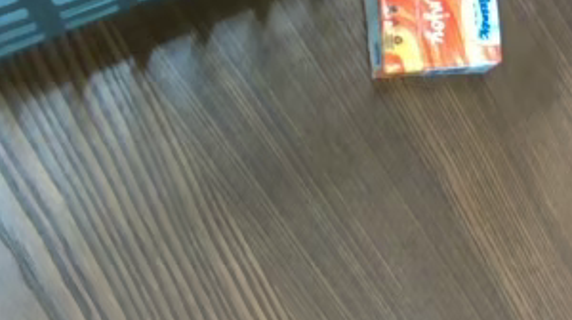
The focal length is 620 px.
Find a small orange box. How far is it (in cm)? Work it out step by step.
Pixel: (433, 14)
Edge pixels: (368, 28), (497, 22)
Apparent size = sqrt((497 - 368)^2 + (28 - 22)^2) = 129 px
True size ≈ 7.6 cm
Depth = focal length * true size / apparent size = 620 * 7.6 / 129 = 36.5 cm
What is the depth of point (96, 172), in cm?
33.4
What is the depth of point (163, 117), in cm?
34.1
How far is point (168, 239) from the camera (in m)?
0.34
